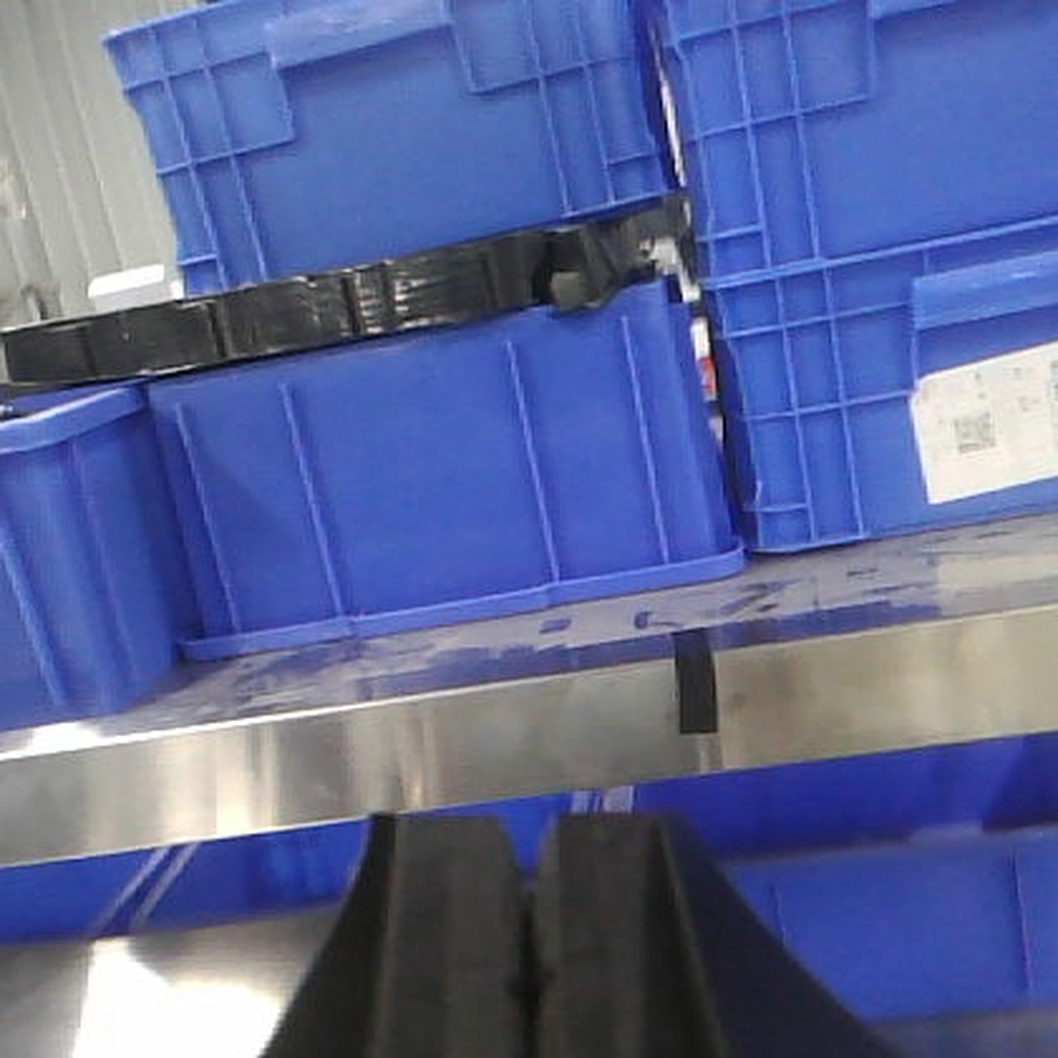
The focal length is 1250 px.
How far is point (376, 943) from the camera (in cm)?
10.1
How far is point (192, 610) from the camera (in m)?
0.744
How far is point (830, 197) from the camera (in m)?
0.652
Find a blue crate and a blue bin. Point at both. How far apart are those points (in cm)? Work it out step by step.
Blue crate: pixel (326, 137), depth ≈ 73.5 cm
Blue bin: pixel (515, 464), depth ≈ 69.6 cm
Gap across the image ≈ 22.3 cm
Depth gap = 73.5 - 69.6 = 3.9 cm
Total distance = √(gap across the image² + depth gap²) = √(22.3² + 3.9²) = 22.6 cm
